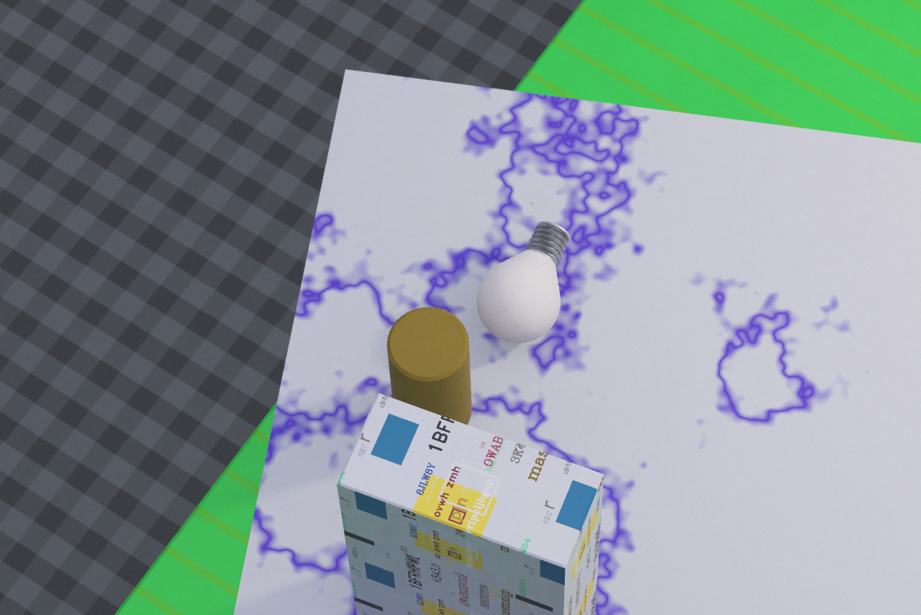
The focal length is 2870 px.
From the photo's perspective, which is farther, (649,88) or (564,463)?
(649,88)

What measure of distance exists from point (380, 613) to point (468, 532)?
0.139 metres

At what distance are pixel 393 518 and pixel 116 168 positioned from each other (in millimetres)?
1257

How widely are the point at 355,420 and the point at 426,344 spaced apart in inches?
3.10

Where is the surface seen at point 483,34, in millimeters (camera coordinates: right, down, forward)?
(19, -225, 2369)

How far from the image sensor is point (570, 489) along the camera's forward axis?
109.2 centimetres

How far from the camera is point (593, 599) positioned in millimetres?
1212

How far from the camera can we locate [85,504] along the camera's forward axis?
219.4 centimetres

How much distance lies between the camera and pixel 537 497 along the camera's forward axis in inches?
42.94

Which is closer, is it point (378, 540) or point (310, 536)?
point (378, 540)

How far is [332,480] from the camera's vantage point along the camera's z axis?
127.5 cm

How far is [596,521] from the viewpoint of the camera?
1126 mm

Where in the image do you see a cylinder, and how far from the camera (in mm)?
(431, 363), 1221 mm

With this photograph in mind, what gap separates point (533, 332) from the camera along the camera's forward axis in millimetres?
1280

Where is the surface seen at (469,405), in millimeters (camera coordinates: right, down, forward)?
(4, 43, 1272)

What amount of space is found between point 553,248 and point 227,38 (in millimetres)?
1120

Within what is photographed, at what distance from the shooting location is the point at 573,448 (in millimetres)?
1279
